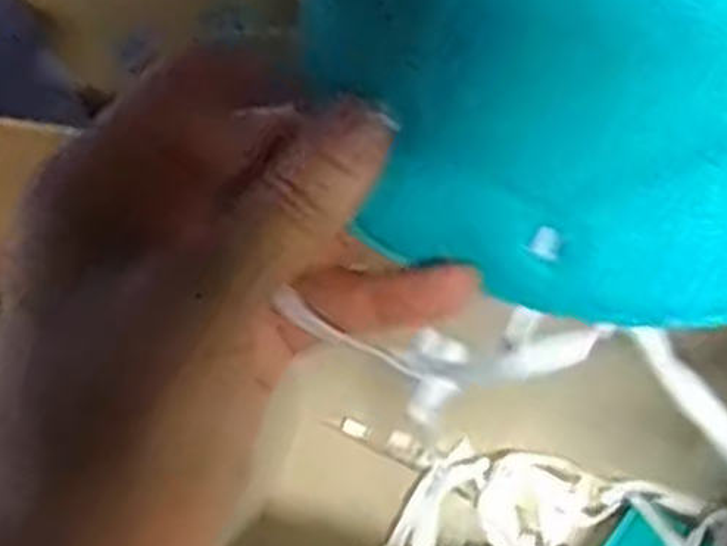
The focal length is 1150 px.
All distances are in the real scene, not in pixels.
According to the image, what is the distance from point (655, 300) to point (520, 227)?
0.034 metres

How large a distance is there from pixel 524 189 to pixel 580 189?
12 millimetres

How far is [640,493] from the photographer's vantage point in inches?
21.37

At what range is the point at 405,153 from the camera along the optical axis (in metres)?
0.257

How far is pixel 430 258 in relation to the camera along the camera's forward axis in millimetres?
264

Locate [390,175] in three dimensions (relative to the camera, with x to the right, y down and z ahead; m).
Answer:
(0.006, -0.022, 0.260)

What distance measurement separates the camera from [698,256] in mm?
244

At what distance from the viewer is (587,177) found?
0.245 metres

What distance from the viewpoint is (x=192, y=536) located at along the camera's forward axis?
0.869ft

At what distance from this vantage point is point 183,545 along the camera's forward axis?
0.264 metres

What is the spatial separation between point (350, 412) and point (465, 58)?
354 mm

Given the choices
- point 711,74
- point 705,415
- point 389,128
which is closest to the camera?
point 711,74

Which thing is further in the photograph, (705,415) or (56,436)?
(705,415)

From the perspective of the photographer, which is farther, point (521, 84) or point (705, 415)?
point (705, 415)

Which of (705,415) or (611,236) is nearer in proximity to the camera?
(611,236)

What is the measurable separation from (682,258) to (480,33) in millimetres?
66

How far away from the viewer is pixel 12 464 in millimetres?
238

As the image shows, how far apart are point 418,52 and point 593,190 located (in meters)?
0.049

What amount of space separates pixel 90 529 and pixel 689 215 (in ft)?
0.462

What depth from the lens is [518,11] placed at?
0.239m

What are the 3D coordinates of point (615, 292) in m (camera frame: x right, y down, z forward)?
(0.056, 0.004, 0.252)

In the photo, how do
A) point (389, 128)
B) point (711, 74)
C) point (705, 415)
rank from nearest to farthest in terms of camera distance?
point (711, 74), point (389, 128), point (705, 415)

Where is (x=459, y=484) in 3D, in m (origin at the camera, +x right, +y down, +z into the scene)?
(0.047, 0.101, 0.552)
